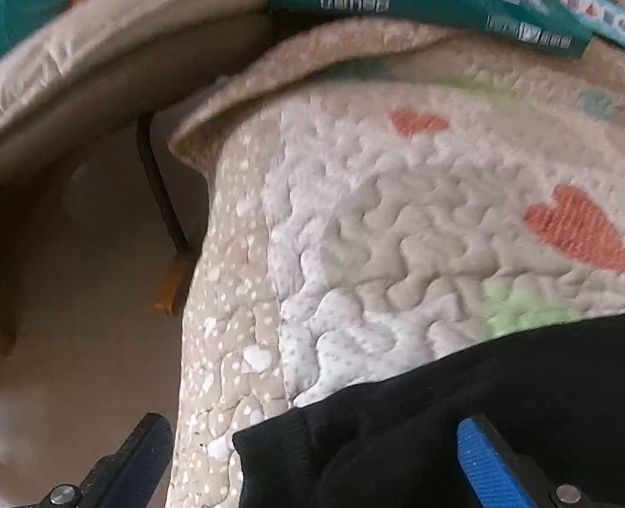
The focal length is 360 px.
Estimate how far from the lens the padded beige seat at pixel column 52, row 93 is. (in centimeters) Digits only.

20.8

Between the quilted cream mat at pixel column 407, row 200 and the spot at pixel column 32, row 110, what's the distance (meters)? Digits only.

0.287

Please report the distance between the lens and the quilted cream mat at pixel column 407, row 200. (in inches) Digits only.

7.2

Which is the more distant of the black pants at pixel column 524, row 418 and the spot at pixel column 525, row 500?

black pants at pixel column 524, row 418

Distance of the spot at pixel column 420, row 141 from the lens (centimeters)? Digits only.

21.6

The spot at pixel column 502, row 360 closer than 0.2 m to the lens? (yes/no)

yes

